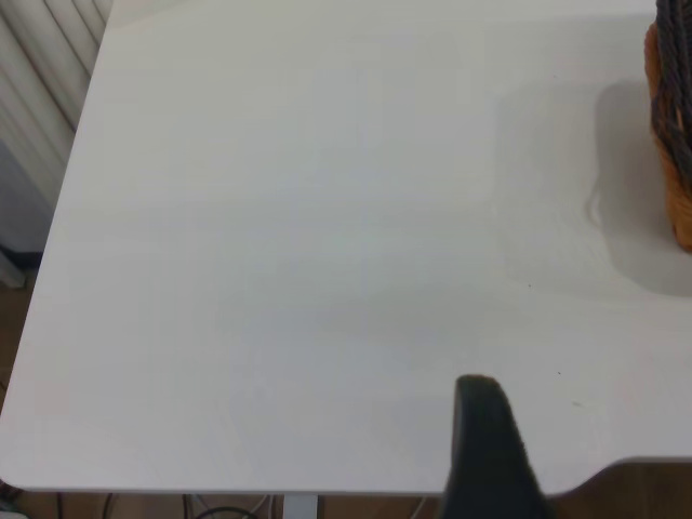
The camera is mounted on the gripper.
Input: Camera-to-point at (510, 154) range (centimetres)? Number only.
Output: 57.3
Input: What's the camera depth reading for the point at (471, 443) (centimetres)? Number only.
Output: 9.9
Input: camera to the point at (600, 130) distance pls
Measure in centimetres. Number only.
Output: 57.4
Input: I'd like the distance from the camera to the point at (331, 348). Measure in centimetres. Number only.
Output: 49.8
Input: Are the camera and the point at (109, 410) more than 24 cm apart? Return a boolean.
Output: True
Input: The point at (480, 82) — depth (centimetres)? Number only.
Output: 61.1
Input: I want to know how far the point at (600, 130) is from the point at (480, 82). Measure in centimetres. Number only.
Output: 11.5
Input: Can you estimate how far the point at (331, 348) is from the point at (471, 443) (centimetres)? Number only.
Output: 40.2
